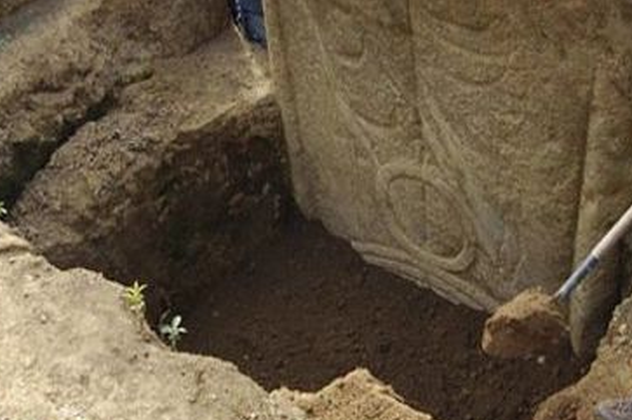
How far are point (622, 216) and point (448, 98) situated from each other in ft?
2.84

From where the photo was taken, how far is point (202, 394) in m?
3.71

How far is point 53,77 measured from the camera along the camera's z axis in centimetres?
529

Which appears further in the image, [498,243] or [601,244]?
[498,243]

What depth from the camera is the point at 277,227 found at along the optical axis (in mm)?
5774

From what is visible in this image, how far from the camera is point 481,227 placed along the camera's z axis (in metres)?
4.65

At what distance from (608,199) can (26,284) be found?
2.18 meters

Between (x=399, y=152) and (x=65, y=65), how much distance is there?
1.71 meters

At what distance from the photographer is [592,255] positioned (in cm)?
392

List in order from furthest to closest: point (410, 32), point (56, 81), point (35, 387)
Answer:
1. point (56, 81)
2. point (410, 32)
3. point (35, 387)

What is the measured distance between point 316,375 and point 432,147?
119 centimetres

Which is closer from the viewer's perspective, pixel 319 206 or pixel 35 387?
pixel 35 387

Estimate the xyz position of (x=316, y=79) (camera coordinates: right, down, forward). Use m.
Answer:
(0.00, -0.59, 4.98)

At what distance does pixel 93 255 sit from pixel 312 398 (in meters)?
1.48

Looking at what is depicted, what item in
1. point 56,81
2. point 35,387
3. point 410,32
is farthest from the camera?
point 56,81

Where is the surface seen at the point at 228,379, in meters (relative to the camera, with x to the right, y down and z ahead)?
(-0.30, 0.58, 3.78)

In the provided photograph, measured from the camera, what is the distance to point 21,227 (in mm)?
4924

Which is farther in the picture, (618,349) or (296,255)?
(296,255)

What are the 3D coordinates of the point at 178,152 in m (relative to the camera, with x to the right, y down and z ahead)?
(-0.66, -0.28, 5.32)

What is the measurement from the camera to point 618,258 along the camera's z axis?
165 inches

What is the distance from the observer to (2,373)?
3.73m

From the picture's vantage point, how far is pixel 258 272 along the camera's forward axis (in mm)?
5666

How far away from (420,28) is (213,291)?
1.98 metres
